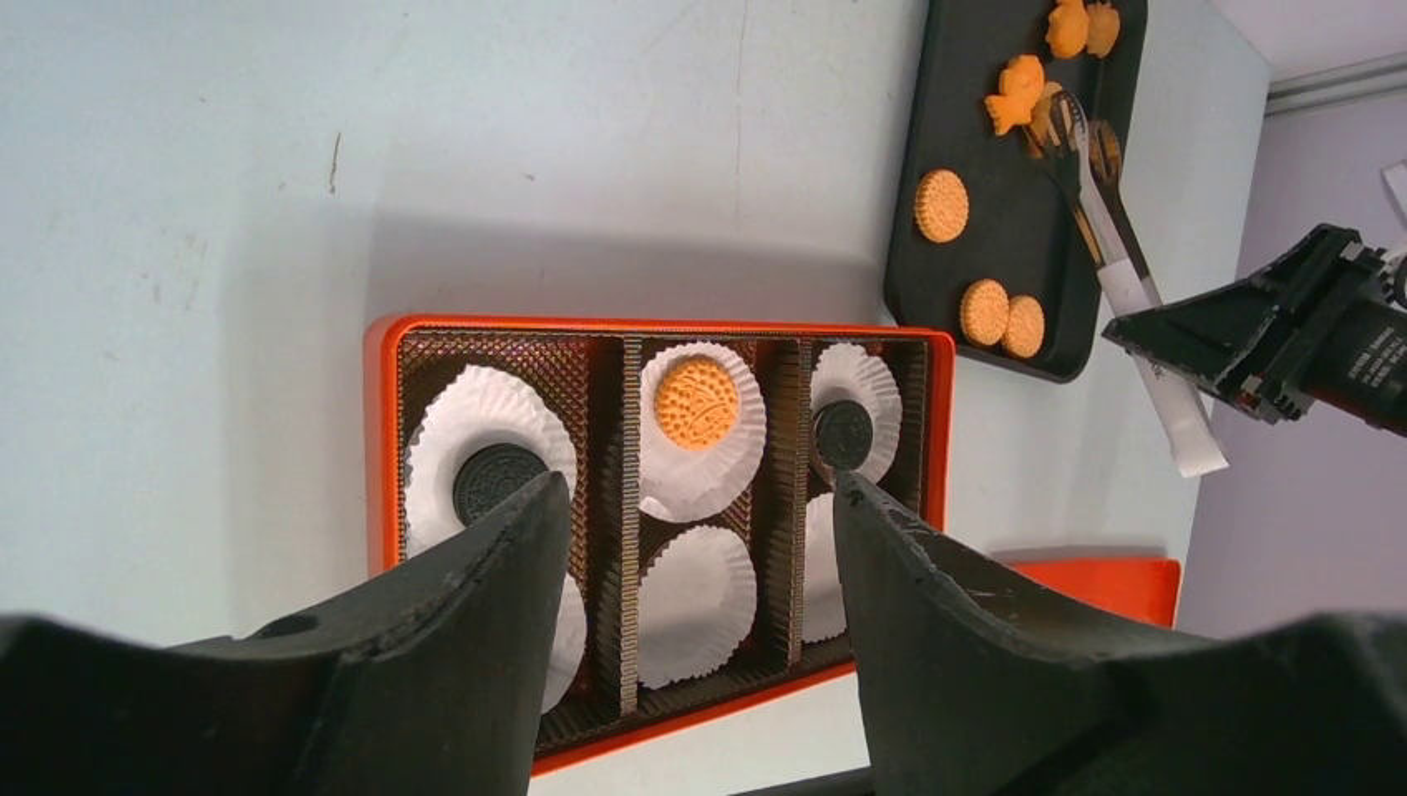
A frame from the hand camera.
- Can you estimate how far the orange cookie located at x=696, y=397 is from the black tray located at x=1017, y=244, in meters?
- 0.319 meters.
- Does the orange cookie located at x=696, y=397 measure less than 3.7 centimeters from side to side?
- No.
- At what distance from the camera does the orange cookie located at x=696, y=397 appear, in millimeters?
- 384 millimeters.
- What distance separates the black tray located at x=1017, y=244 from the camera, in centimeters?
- 54.9 centimeters.
